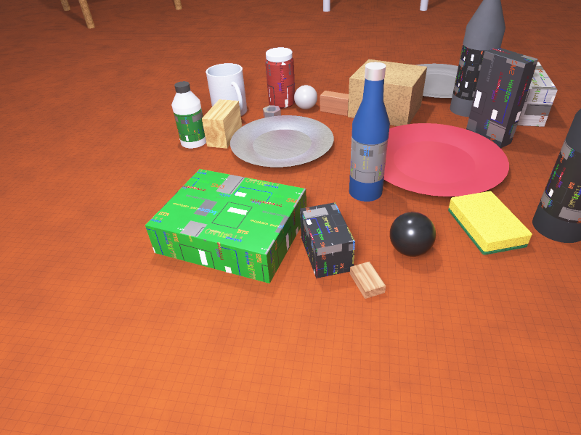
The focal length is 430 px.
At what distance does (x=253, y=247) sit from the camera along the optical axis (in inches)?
23.42

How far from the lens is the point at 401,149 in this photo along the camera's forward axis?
2.890ft

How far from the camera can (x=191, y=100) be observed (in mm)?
879

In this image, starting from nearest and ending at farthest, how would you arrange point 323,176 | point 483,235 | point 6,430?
point 6,430 → point 483,235 → point 323,176

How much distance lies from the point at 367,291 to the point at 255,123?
540 millimetres

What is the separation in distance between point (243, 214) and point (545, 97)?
2.275 feet

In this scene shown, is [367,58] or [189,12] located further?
[189,12]

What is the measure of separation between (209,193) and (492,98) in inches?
22.90

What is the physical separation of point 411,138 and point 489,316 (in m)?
0.46

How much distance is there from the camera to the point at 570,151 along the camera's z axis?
1.932 feet

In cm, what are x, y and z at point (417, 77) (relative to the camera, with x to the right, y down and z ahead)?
(27.5, -30.3, 93.0)

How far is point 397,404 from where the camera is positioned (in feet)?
1.56

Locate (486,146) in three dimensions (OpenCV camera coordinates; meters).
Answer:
(0.393, -0.143, 0.857)

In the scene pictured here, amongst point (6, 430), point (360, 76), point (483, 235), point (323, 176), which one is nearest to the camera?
point (6, 430)

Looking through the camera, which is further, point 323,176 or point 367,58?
point 367,58

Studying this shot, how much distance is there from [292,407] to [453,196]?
0.45 meters

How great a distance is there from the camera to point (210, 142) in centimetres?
92.7

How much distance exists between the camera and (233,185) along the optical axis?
71.4 centimetres

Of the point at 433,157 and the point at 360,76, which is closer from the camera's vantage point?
the point at 433,157

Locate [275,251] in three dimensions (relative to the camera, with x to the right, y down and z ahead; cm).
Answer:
(-2.1, 4.9, 61.7)

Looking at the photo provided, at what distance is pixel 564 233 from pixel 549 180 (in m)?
0.08

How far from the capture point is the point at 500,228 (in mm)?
649

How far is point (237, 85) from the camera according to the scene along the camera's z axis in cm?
96.8
